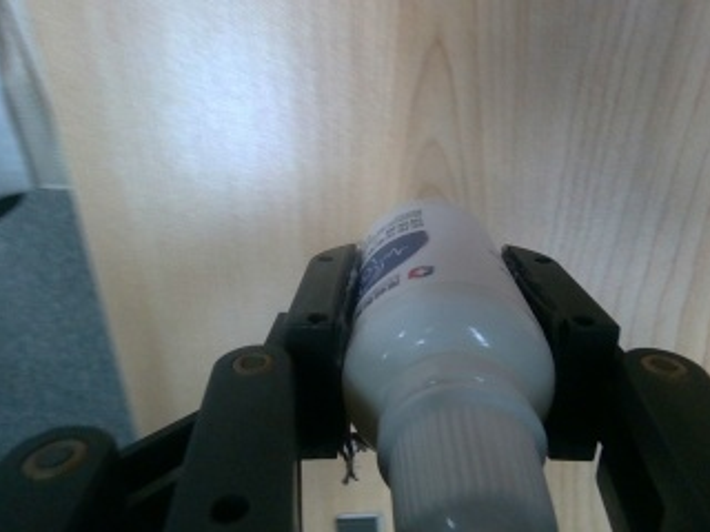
(1) Work out how far the spot at pixel (702, 318) is from the white bottle @ (440, 333). (in cm)
Solution: 16.7
(2) How far off is the white bottle @ (440, 333) from whoever took this picture, in cm?
Solution: 6.9
(3) Which sits closer to the camera, the spot at pixel (600, 125) or the spot at pixel (154, 260), in this frame?
Solution: spot at pixel (600, 125)
(4) From where this photo was taken, how far away is the spot at pixel (424, 158), in cm?
Solution: 16.1
(5) At what distance from the camera does the spot at pixel (5, 313) appear, in cm?
Solution: 92.2
(6) Which object has the greater depth, the spot at pixel (702, 318) or the spot at pixel (36, 167)?
Solution: spot at pixel (36, 167)
(7) Q: distance between the spot at pixel (5, 313) and the spot at pixel (424, 158), in cm?
Solution: 102.1
(8) Guess how far the spot at pixel (14, 307) is from the lens. (in cm)
Solution: 91.5
